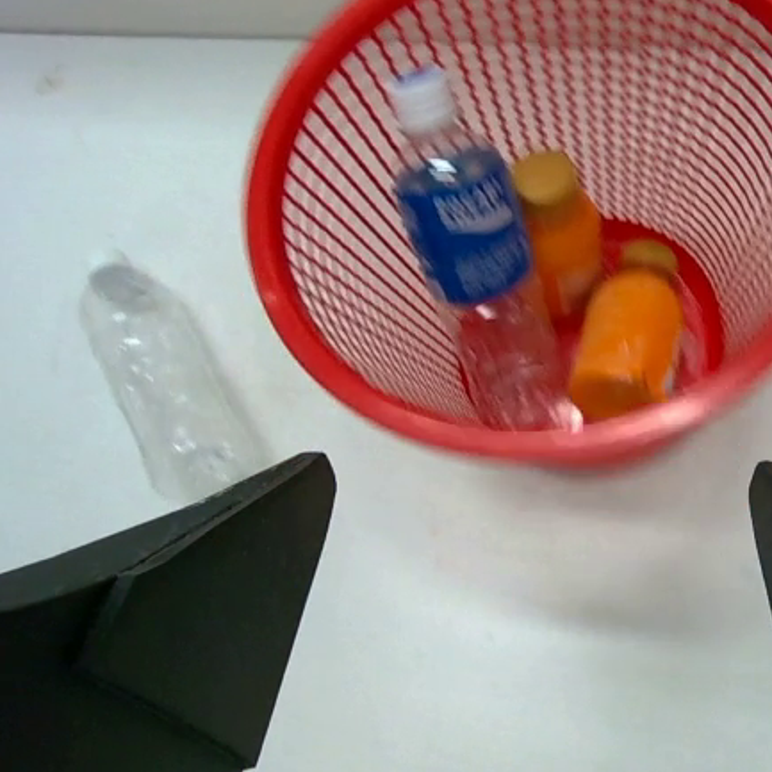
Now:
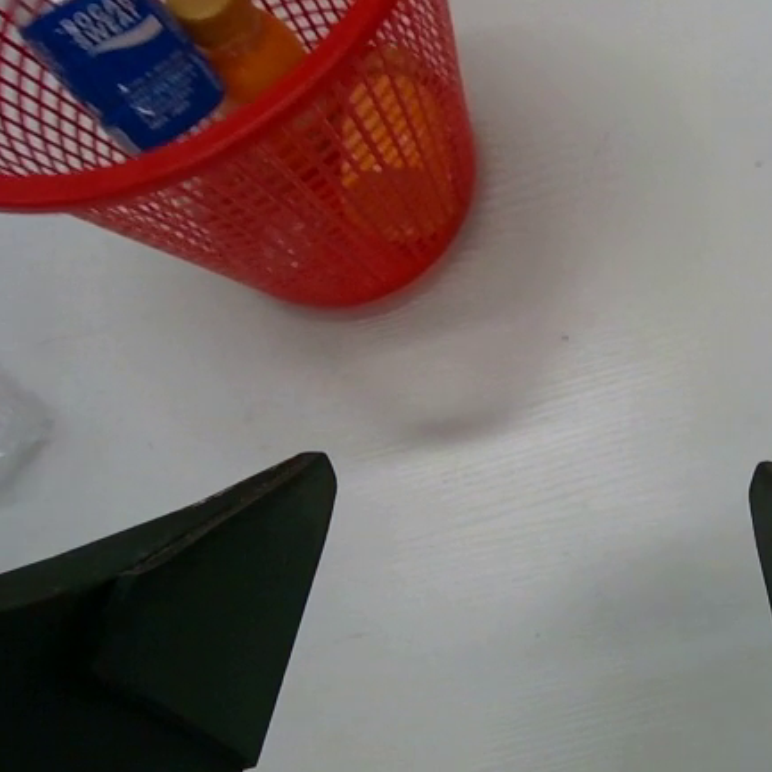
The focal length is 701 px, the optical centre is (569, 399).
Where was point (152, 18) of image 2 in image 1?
[506, 207]
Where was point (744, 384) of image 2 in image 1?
out of view
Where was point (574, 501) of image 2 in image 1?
[703, 734]
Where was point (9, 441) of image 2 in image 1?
[223, 465]
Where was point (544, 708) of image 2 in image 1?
out of view
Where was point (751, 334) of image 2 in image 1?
out of view
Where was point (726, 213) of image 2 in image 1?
out of view
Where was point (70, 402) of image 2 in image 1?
[284, 450]
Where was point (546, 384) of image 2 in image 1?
[712, 609]
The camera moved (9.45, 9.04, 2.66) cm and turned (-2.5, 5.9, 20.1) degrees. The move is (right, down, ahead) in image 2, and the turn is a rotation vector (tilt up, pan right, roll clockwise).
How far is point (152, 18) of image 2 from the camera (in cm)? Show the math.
In image 1: (506, 207)
Lens distortion: small
Corrected for the turn = (506, 207) rotated by (2.5, -5.9, -20.1) degrees = (362, 218)
Parallax in x = 362 - 152 = 210 px
Pixels from centre = 362 - 569 = -207 px
Depth = (focal length * move right - pixels from centre * move ahead) / parallax = (701 * 9.45 - (-207) * 2.66) / 210 = (6624.45 - (-550.62)) / 210 = 7175.07 / 210 = 34.2 cm
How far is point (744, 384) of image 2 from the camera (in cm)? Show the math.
In image 1: out of view, so can't triangulate
Estimated depth: about 40.7 cm
